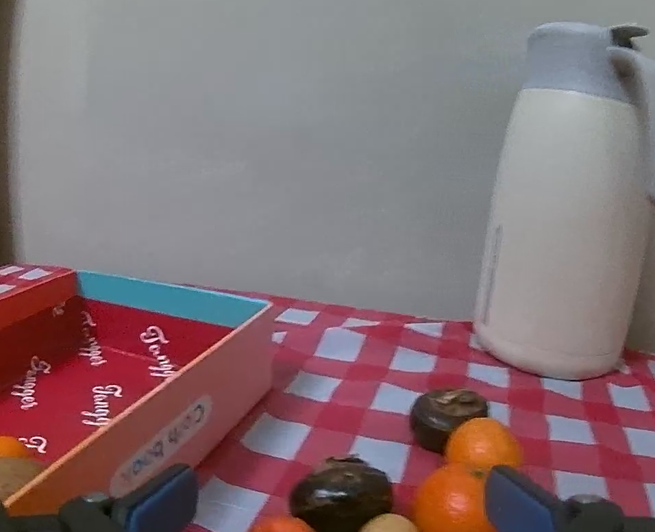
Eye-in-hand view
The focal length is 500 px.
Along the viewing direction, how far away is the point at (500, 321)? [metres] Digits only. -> 0.367
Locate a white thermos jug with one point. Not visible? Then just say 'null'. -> (569, 214)
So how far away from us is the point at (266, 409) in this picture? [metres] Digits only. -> 0.292
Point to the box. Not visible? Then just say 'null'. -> (192, 405)
